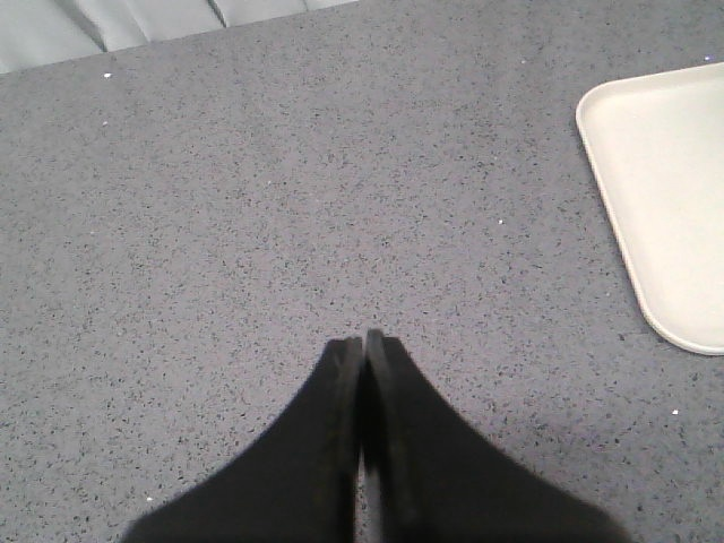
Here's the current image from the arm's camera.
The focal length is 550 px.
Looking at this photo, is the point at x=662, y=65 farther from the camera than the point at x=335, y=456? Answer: yes
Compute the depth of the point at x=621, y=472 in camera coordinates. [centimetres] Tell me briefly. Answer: About 29.1 cm from the camera.
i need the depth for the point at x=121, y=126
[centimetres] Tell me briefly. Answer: Depth: 54.1 cm.
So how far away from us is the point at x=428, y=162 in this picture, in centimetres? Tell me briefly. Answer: Roughly 43.6 cm.
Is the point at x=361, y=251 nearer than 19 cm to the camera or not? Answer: no
